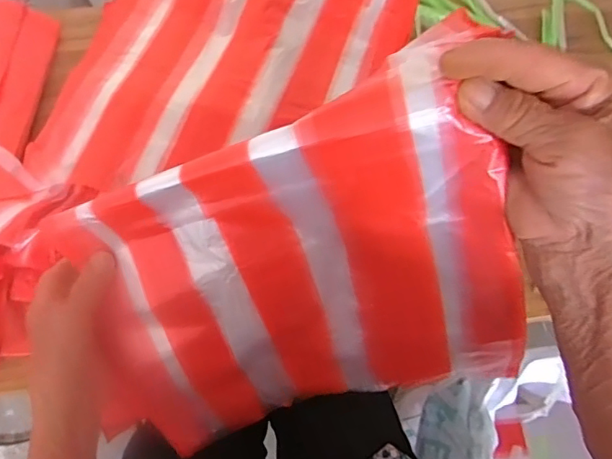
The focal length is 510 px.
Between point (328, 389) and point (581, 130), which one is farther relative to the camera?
point (328, 389)

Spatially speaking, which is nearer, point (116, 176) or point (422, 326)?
point (422, 326)

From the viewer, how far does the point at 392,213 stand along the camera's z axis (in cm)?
33.0

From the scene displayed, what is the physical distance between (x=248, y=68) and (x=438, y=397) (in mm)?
430

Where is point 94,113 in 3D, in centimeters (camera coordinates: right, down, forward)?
(-21.6, -11.7, 48.9)

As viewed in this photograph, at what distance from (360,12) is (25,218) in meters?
0.424

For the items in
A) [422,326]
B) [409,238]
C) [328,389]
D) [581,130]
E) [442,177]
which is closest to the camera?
[581,130]

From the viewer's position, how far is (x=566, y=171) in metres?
0.256

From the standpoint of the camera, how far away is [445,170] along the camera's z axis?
29.6 centimetres

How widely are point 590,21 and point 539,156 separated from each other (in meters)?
0.610

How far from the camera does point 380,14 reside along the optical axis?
59.9cm

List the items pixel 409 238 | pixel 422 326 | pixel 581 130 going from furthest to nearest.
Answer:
pixel 422 326 > pixel 409 238 > pixel 581 130

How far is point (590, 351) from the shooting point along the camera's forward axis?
0.304 meters

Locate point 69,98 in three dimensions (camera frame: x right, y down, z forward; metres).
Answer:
(-0.245, -0.135, 0.496)

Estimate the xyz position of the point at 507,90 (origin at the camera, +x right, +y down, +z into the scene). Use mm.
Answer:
(94, -67, 267)

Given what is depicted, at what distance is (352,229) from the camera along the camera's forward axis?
349 mm

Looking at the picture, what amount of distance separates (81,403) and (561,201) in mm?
314

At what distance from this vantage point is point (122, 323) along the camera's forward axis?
37.3 cm

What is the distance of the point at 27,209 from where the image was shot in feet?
1.462

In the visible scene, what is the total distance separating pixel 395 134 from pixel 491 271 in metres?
0.114

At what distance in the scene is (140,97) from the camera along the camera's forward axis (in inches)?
19.62

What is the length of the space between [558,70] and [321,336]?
0.246m
